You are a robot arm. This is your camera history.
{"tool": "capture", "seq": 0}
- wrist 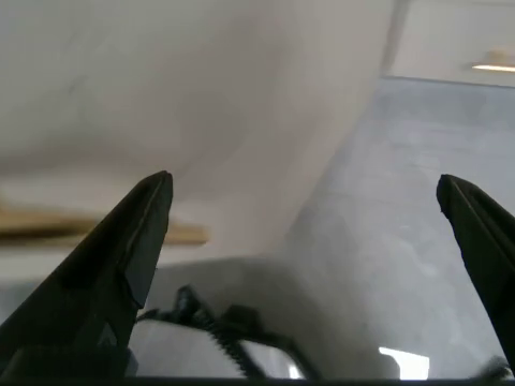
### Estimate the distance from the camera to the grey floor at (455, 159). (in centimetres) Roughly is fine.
69 centimetres.

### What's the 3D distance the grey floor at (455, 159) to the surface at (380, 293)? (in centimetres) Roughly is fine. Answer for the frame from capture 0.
31 centimetres.

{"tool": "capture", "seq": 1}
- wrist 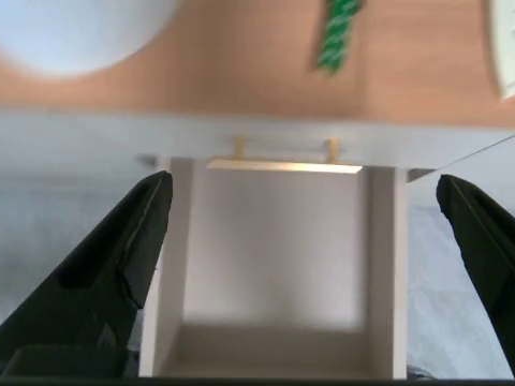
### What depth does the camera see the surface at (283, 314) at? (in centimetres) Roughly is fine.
60 centimetres.

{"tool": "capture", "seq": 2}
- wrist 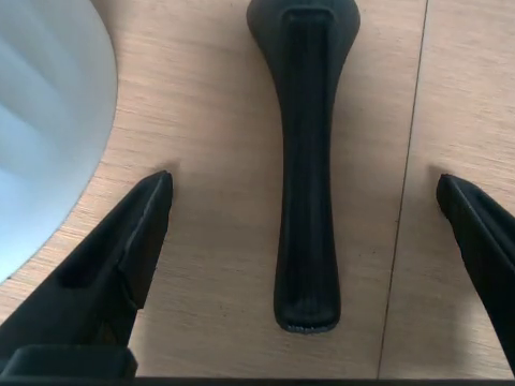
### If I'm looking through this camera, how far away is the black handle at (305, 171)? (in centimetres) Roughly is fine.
12 centimetres.

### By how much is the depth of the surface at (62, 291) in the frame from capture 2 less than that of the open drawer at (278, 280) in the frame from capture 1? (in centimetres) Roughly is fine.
53 centimetres.

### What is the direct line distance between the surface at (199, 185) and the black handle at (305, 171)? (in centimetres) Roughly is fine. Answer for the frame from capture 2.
4 centimetres.

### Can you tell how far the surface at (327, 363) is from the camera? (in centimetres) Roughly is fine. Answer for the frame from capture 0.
72 centimetres.

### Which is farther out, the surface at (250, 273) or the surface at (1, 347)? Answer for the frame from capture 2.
The surface at (250, 273).

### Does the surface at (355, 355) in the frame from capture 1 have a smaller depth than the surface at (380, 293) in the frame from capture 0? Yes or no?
Yes.

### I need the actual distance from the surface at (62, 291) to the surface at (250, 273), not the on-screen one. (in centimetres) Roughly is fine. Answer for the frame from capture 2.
6 centimetres.

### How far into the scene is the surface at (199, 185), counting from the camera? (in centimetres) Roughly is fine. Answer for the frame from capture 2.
13 centimetres.

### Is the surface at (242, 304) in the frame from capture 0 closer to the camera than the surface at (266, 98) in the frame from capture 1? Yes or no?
No.

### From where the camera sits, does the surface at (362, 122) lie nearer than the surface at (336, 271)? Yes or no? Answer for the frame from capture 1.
Yes.

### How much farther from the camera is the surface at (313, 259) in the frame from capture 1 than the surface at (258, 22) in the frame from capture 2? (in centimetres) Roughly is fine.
46 centimetres.

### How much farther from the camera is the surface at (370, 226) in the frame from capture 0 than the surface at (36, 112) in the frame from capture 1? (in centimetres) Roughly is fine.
49 centimetres.

